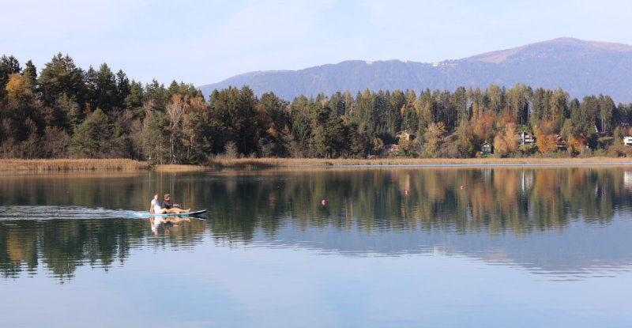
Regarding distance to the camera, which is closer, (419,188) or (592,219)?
(592,219)

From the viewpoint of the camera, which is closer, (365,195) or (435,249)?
(435,249)

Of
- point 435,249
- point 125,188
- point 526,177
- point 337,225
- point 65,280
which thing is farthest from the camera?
point 526,177

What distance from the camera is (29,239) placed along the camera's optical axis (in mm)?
25234

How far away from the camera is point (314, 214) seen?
34719 mm

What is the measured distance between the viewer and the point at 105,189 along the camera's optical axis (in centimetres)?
5250

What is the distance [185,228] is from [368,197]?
1905 centimetres

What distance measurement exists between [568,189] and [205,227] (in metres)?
35.7

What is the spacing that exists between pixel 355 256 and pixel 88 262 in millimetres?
8939

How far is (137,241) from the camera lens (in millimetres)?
25328

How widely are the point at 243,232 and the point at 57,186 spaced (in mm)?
34451

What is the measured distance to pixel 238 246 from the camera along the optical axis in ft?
79.0

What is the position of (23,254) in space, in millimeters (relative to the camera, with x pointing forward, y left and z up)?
(21844, 10246, -3180)

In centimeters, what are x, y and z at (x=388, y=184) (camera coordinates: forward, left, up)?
(6009, -696, -198)

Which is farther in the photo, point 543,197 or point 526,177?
point 526,177

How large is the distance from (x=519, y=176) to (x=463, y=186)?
76.2 ft

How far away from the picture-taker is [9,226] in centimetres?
2952

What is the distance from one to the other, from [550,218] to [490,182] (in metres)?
30.7

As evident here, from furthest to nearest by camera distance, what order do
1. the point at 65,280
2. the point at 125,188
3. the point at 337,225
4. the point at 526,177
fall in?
the point at 526,177 → the point at 125,188 → the point at 337,225 → the point at 65,280

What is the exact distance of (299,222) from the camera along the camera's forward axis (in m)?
31.1

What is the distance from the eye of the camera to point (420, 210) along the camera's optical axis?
119 ft

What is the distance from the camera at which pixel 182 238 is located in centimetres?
2636

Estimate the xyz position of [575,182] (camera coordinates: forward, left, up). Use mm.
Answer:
(62000, -25784, -1884)
